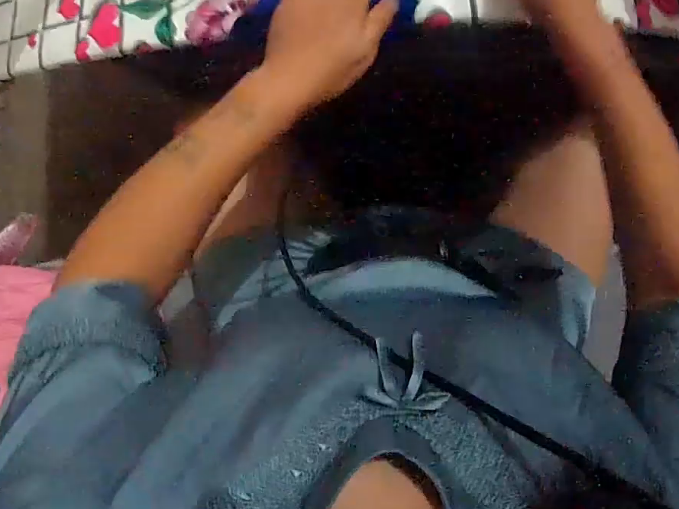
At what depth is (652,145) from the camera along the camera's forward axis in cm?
29.1

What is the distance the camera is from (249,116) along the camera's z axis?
1.119 ft

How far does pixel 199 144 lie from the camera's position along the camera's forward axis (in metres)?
0.330

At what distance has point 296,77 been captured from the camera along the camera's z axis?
0.354m
